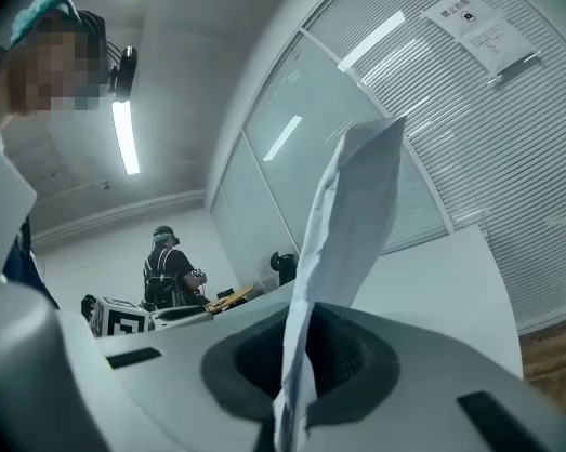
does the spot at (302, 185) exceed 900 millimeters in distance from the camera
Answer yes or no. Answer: yes
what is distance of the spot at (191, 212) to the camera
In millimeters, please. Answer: ~3247 millimeters
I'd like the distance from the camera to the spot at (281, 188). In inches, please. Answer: ~53.8 inches
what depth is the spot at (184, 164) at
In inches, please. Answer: ~98.5 inches
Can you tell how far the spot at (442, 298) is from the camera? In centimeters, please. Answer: ~26.8 centimeters
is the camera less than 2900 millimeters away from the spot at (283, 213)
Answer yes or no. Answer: yes
